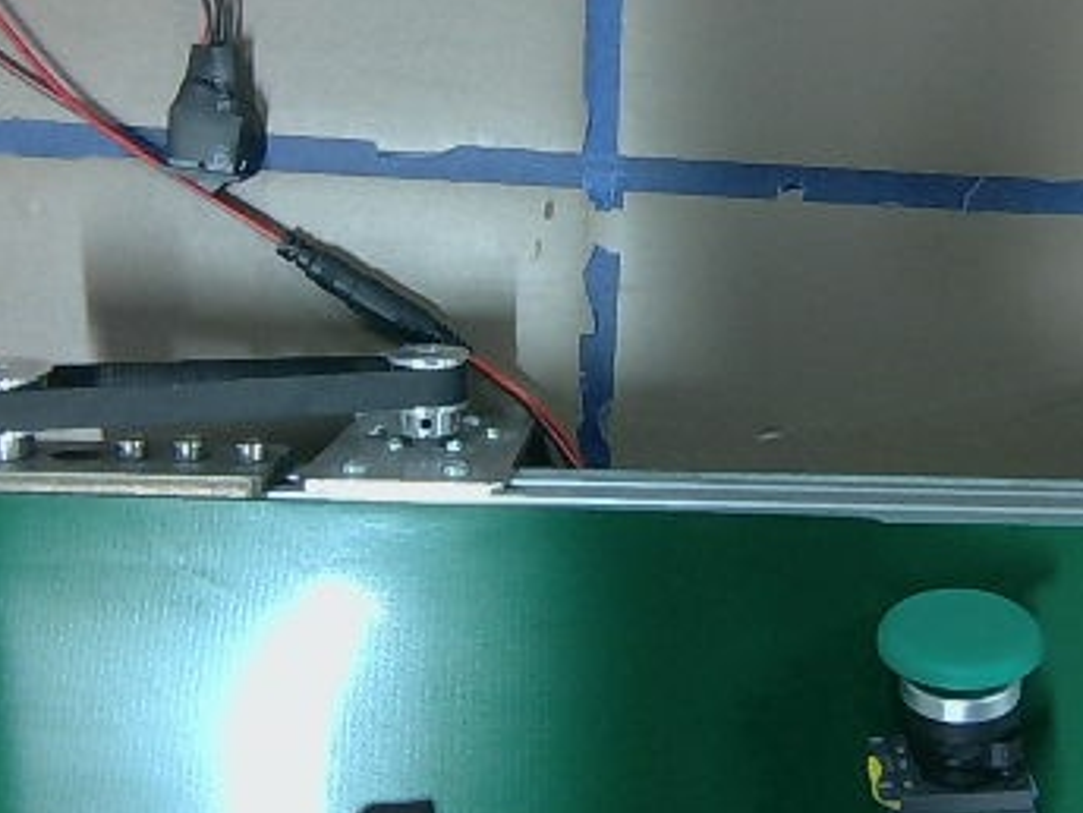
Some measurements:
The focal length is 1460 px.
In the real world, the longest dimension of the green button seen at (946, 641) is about 38 millimeters.
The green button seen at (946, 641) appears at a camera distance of 341 millimeters.
